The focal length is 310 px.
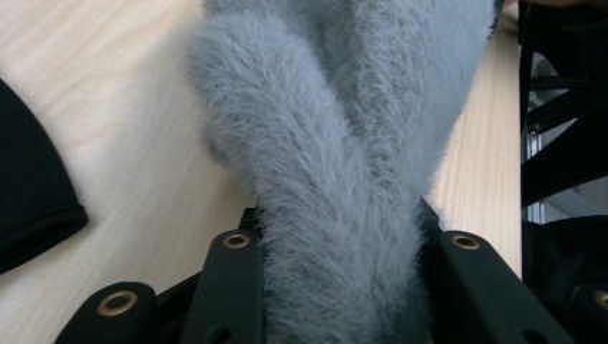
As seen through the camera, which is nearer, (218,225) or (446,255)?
(446,255)

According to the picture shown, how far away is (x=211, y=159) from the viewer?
0.147 metres

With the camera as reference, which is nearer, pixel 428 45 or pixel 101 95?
pixel 428 45

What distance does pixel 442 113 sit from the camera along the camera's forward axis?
8.3cm

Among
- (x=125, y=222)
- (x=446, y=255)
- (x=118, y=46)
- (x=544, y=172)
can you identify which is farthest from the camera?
(x=544, y=172)

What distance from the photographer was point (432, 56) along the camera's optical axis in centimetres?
8.0

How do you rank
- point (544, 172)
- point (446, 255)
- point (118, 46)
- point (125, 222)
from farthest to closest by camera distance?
1. point (544, 172)
2. point (118, 46)
3. point (125, 222)
4. point (446, 255)

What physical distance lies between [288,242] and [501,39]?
1.000 ft

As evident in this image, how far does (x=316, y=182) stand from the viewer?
0.238 feet

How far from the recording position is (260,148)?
0.249ft

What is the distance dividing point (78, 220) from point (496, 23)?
0.346m

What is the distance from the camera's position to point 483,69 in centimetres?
25.1

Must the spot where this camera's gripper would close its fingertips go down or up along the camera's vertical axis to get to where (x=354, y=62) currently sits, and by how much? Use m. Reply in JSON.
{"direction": "up", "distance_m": 0.036}

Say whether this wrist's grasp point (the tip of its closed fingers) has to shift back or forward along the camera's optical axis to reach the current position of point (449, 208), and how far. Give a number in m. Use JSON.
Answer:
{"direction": "forward", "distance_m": 0.074}

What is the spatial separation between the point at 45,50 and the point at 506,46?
33.3cm

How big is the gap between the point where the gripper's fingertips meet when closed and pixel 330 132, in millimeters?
41

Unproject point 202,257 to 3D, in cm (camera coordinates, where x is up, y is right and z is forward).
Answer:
(-3.6, -4.3, 13.1)

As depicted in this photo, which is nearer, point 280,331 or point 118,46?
point 280,331

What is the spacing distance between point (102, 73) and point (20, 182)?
0.206 ft

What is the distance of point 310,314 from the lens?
6.8 centimetres

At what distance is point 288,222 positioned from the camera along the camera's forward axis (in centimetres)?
7.3

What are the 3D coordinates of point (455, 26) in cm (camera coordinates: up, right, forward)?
(3.9, 4.0, 8.2)

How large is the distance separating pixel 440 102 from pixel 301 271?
0.185 ft

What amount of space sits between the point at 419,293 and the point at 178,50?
0.158 meters

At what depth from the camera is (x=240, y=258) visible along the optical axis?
68 mm

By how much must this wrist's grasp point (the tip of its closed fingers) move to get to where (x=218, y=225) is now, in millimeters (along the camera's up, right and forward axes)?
(-16, -47, 24)

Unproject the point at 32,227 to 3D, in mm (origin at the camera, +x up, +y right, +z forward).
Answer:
(-18, -88, 100)
